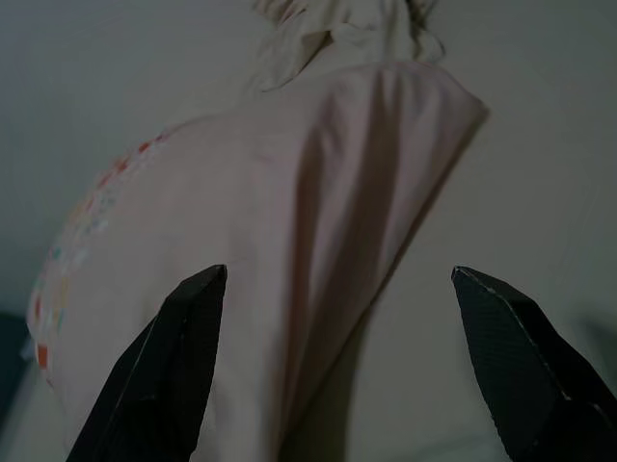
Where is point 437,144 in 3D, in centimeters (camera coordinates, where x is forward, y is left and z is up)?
(27.1, -8.9, 5.5)

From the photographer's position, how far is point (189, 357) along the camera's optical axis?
8.0cm

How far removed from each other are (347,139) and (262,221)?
83 millimetres

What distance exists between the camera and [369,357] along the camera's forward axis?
207mm

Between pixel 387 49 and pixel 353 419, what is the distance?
37.5 cm

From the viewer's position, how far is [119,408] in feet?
0.21

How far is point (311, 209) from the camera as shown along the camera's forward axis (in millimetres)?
225

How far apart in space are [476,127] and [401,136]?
0.170ft

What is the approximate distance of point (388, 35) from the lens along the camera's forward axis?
43.3 cm

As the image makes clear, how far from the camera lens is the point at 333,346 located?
22.0 centimetres

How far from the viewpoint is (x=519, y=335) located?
81mm

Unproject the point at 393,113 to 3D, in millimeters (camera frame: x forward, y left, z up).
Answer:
(279, -61, 79)

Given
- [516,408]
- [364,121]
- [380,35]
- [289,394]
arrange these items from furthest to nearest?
1. [380,35]
2. [364,121]
3. [289,394]
4. [516,408]

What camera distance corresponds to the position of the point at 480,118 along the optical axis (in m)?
0.28

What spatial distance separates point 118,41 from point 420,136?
31.99 inches

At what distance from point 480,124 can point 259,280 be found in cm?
18.8

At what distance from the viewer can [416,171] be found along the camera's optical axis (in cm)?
26.3

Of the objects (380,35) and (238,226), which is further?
(380,35)

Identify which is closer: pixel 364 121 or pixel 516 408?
pixel 516 408

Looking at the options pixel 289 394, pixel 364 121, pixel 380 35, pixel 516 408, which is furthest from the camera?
pixel 380 35

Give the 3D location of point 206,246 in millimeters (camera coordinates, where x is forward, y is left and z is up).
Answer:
(237, 61, -13)

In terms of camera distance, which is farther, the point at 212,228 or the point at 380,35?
the point at 380,35

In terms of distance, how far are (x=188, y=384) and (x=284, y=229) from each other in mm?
136
